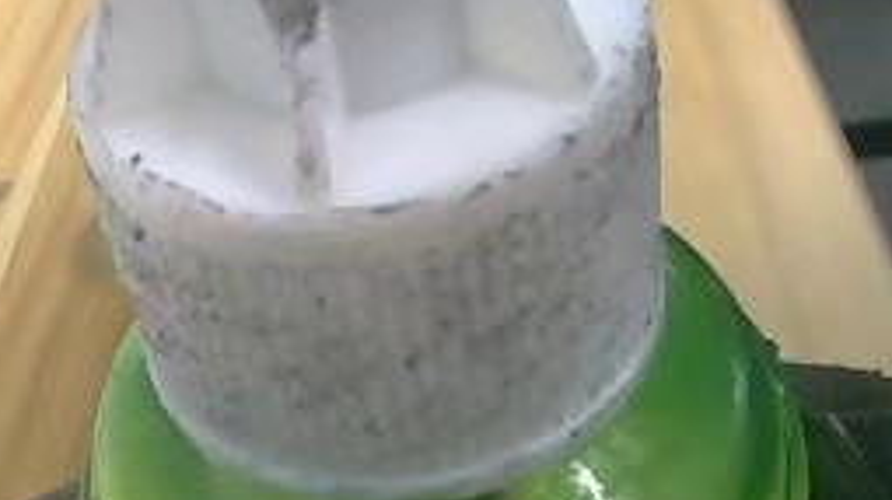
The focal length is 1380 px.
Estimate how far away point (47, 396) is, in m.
0.301
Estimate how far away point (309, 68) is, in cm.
5.7
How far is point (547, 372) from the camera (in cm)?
6.2
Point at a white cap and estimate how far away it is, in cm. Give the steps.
Pixel: (362, 82)
Endpoints: (96, 20), (648, 20)
Size in the image = 648 - 96 = 552 px
True size ≈ 2.4 cm
Depth = focal length × true size / size in the image = 1380 × 2.4 / 552 = 6.0 cm
